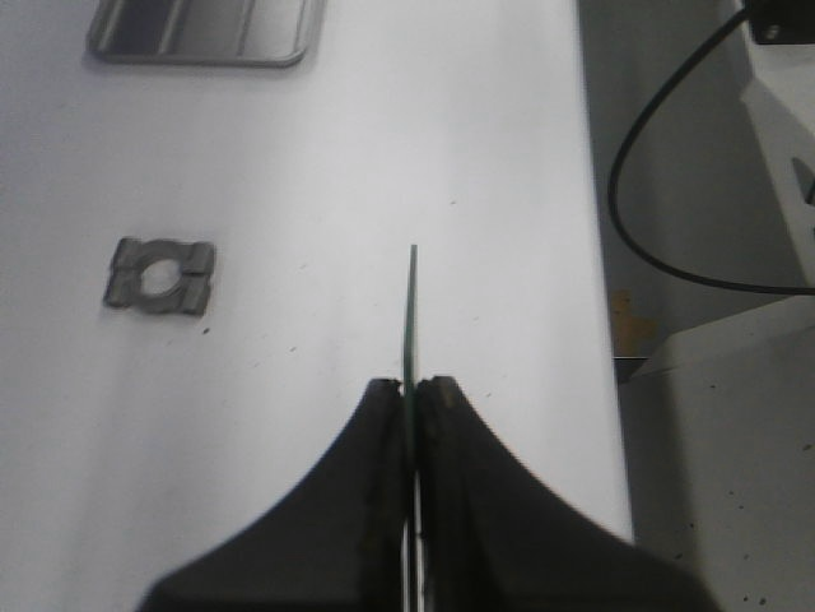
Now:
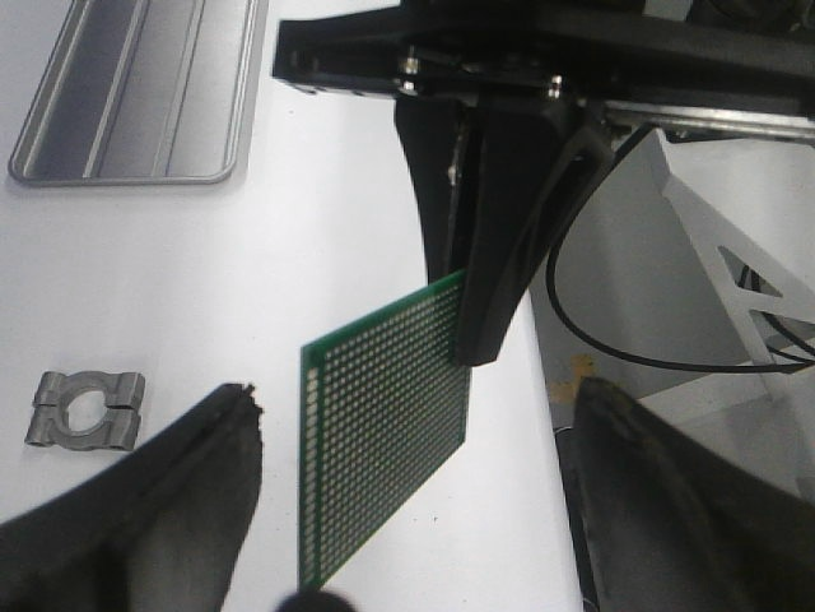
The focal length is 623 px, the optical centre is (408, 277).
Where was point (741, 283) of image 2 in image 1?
[809, 199]
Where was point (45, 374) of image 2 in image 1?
[122, 240]
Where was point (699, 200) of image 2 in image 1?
[781, 110]
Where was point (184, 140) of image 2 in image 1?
[254, 23]
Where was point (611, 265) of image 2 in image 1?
[664, 202]
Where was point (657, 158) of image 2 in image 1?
[740, 61]
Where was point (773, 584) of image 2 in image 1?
on the gripper
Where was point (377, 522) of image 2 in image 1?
moved
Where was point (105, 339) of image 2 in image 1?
[178, 211]
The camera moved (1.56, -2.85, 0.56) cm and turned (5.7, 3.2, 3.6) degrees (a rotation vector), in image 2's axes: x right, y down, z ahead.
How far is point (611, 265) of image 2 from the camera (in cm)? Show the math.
In image 1: (664, 202)
Lens distortion: small
Without the rotation = (664, 202) rotated by (-5.7, -3.2, -3.6) degrees = (619, 251)
Parallax in y = 251 - 265 = -14 px
Pixels from centre = 251 - 277 = -26 px
Depth = (focal length * move down - pixels from centre * move ahead) / parallax = (623 * (-2.85) - (-26) * 0.56) / (-14) = (-1775.55 - (-14.56)) / (-14) = -1760.99 / (-14) = 125.8 cm
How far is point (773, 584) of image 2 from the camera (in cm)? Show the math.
In image 1: it moves with the camera, so can't triangulate
Depth ~ 6.2 cm
